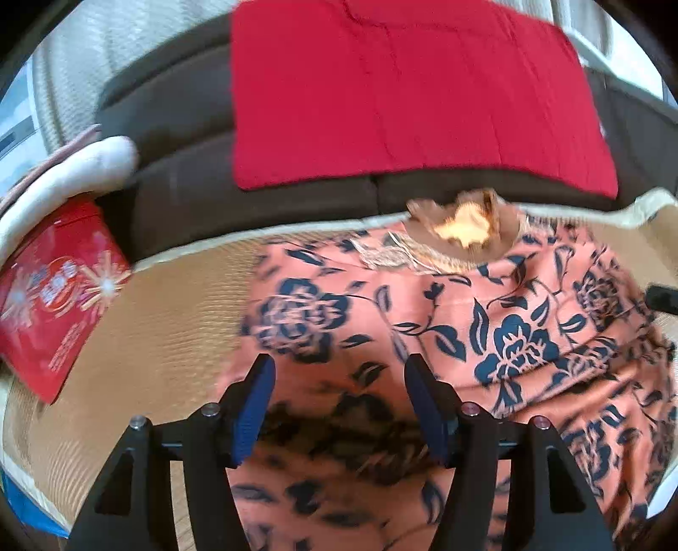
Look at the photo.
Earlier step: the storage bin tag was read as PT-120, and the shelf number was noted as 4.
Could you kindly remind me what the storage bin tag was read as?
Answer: PT-120
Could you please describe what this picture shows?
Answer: A two-fingered black gripper is positioned over a salmon-coloured cloth item with dark blue flowers, lying on a tan textured cover on a dark sofa with a red cloth over its backrest.
What's the depth of the red blanket seen at (403, 98) in this frame?
Answer: 0.327 metres
Could you estimate how far the spot at (289, 265) is from the camera?
Answer: 0.252 metres
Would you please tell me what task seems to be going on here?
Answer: Handling or folding fabric
